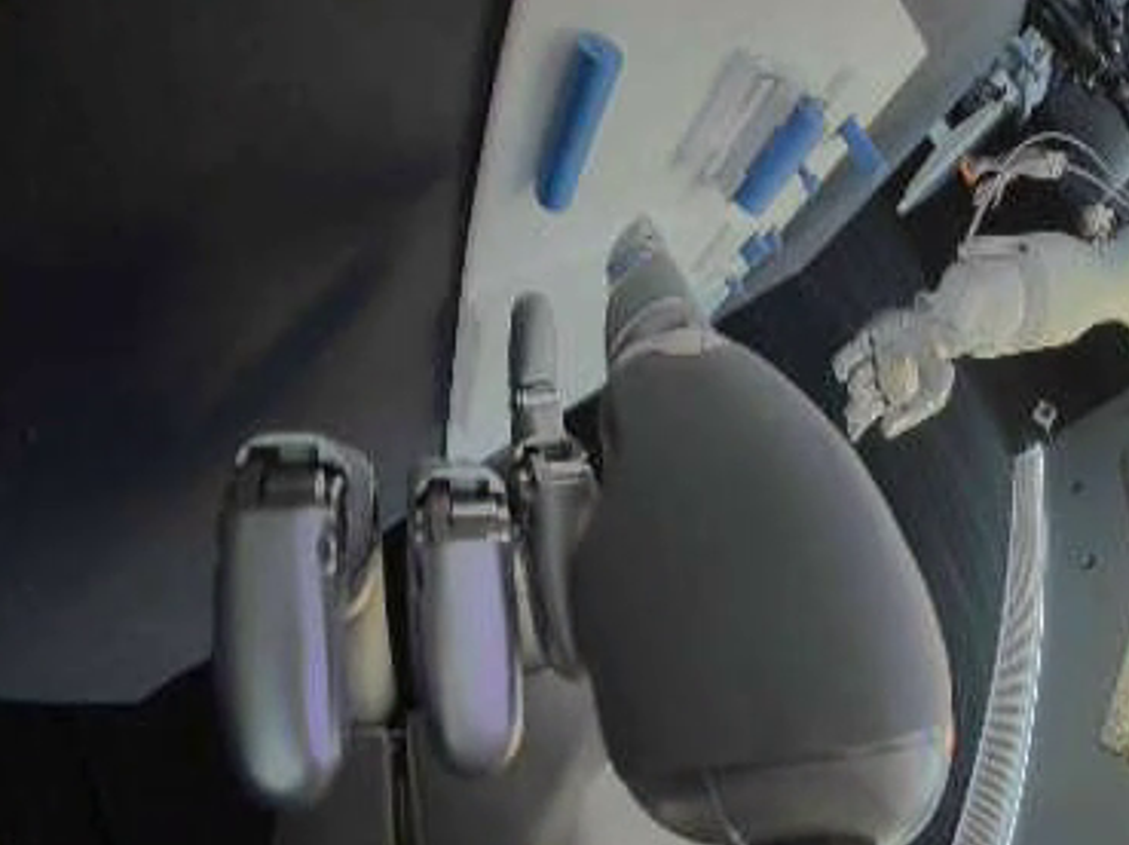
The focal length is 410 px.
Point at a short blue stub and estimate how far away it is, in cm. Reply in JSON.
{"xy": [595, 68], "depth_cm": 10.0}
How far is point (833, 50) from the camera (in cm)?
18.2
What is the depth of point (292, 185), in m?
0.082
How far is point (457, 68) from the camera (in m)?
0.092
